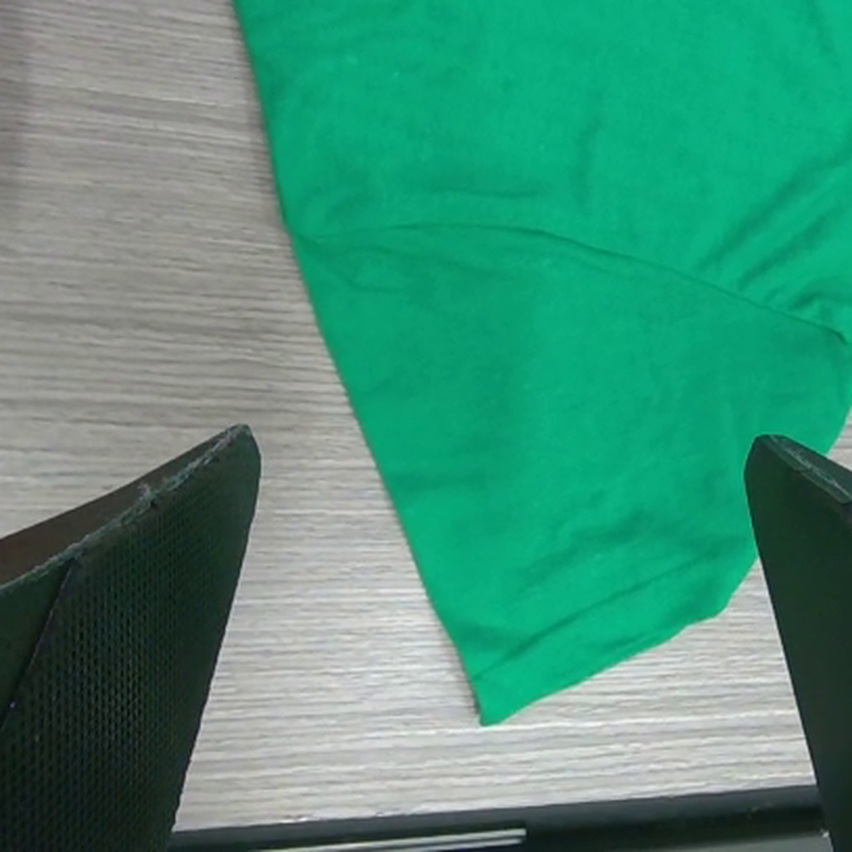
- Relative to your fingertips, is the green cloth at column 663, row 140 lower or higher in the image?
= higher
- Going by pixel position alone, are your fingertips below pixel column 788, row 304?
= yes
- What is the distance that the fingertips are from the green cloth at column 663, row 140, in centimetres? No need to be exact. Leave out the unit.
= 18
